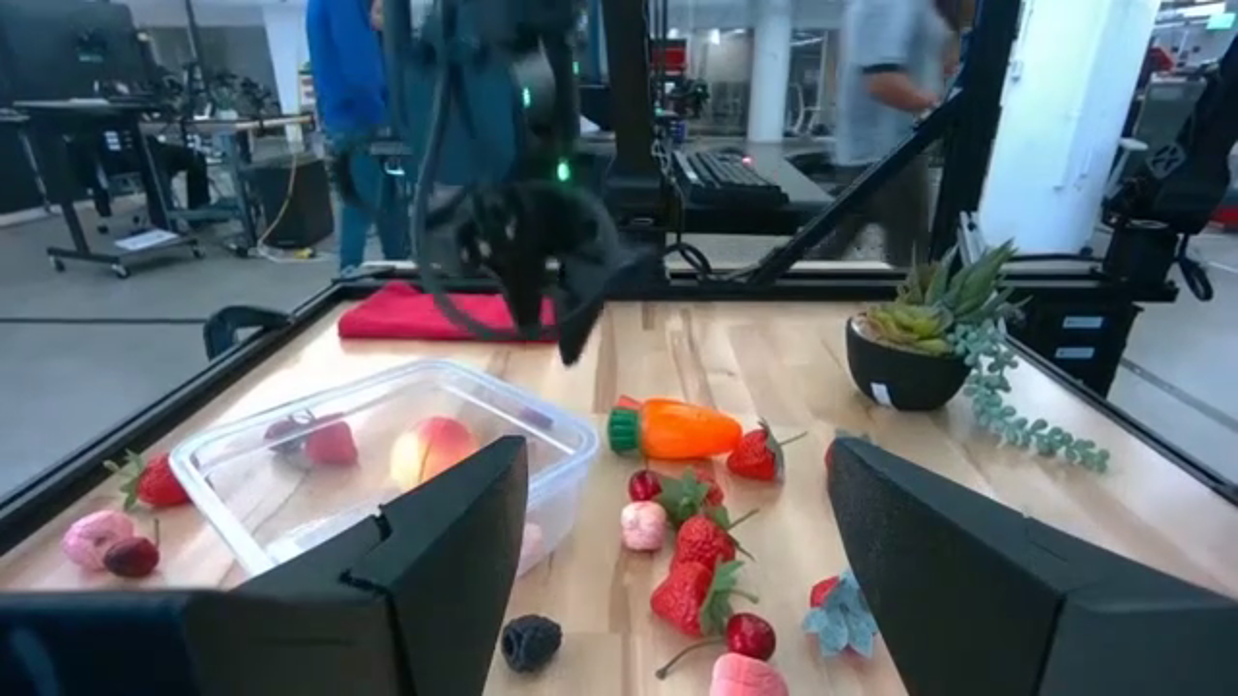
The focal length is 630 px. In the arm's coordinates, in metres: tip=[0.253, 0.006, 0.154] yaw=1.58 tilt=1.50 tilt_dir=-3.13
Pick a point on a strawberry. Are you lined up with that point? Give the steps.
Strawberry: pixel (755, 463)
Spot straight below the gripper: below the image
Gap right in the image ≈ 0.073 m
Gap up in the image ≈ 0.257 m
Image right, in the arm's axes = (cos(yaw), sin(yaw)) = (cos(1.58), sin(1.58)) = (-0.009, 1.000)
Image up, in the arm's axes = (-sin(yaw), cos(yaw)) = (-1.000, -0.009)
Move = gap right · image right + gap up · image up = 0.073 · (-0.009, 1.000) + 0.257 · (-1.000, -0.009) = (-0.258, 0.071) m
New position = tip + move = (0.253, 0.006) + (-0.258, 0.071) = (-0.005, 0.077) m
Distance to move = √((-0.258)² + 0.071²) = 0.268 m
Lined up (within 0.02 m)? 0.268 ≥ 0.02, so no
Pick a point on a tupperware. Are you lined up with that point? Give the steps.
Tupperware: pixel (277, 501)
Spot straight below the gripper: below the image
Gap right in the image ≈ -0.220 m
Gap up in the image ≈ 0.211 m
Image right, in the arm's axes = (cos(yaw), sin(yaw)) = (cos(1.58), sin(1.58)) = (-0.009, 1.000)
Image up, in the arm's axes = (-sin(yaw), cos(yaw)) = (-1.000, -0.009)
Move = gap right · image right + gap up · image up = -0.220 · (-0.009, 1.000) + 0.211 · (-1.000, -0.009) = (-0.209, -0.222) m
New position = tip + move = (0.253, 0.006) + (-0.209, -0.222) = (0.044, -0.216) m
Distance to move = √((-0.209)² + (-0.222)²) = 0.305 m
Lined up (within 0.02 m)? 0.305 ≥ 0.02, so no
